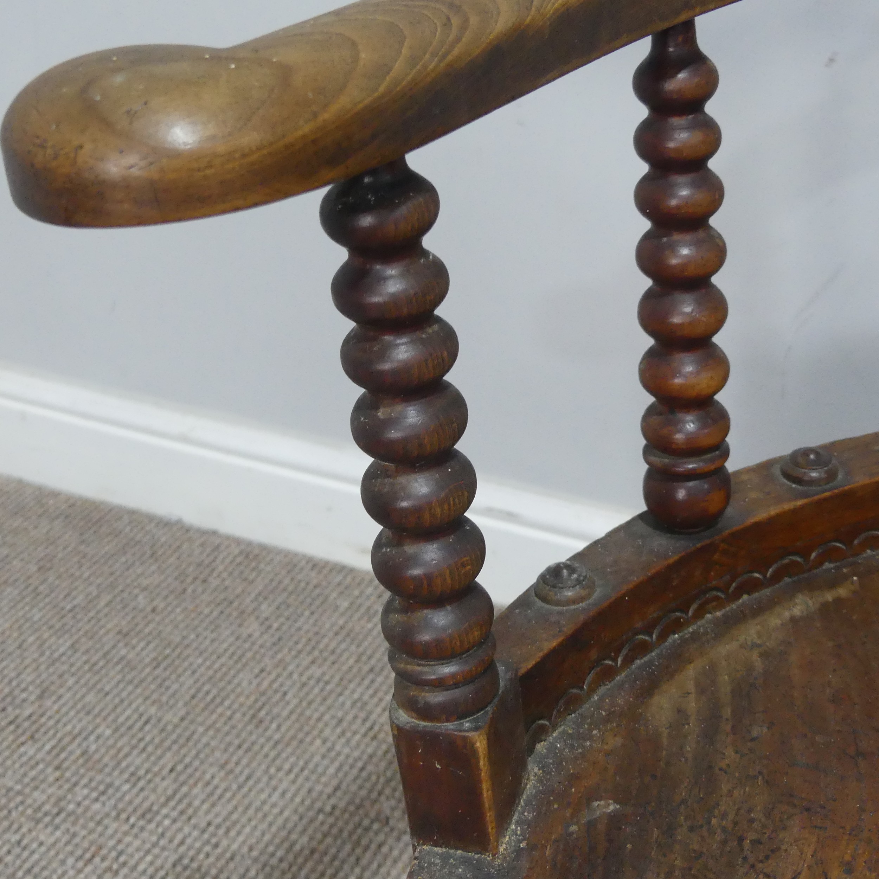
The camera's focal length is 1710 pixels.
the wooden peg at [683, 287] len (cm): 19.0
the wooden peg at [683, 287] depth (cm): 64.4
